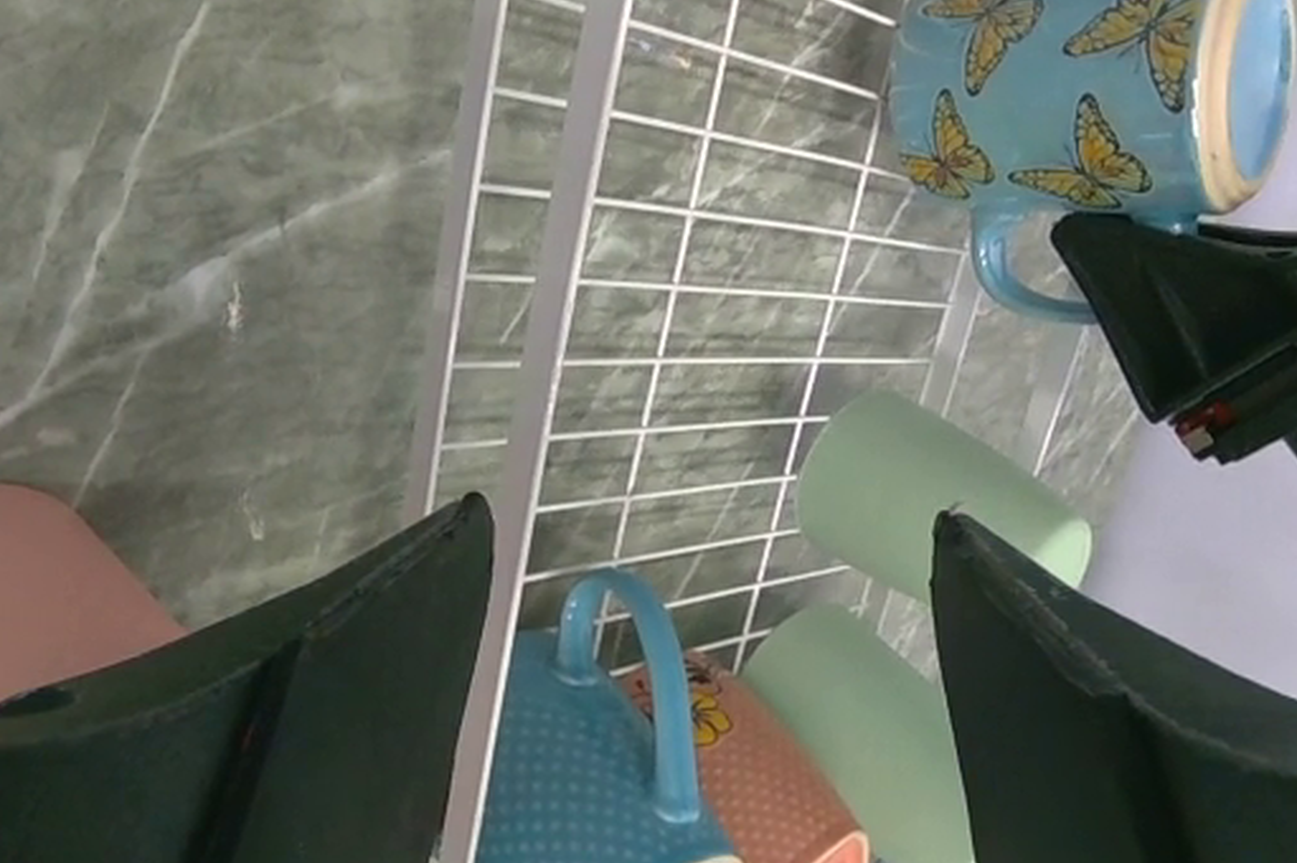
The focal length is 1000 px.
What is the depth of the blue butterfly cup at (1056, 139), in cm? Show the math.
True size ~ 13.1 cm
Endpoints: (902, 154), (1284, 119)
Size in the image = sqrt((1284 - 902)**2 + (154 - 119)**2) = 384 px
Depth = focal length * true size / size in the image = 1000 * 13.1 / 384 = 34.1 cm
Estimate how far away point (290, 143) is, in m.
0.28
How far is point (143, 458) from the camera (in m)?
0.28
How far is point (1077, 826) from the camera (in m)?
0.08
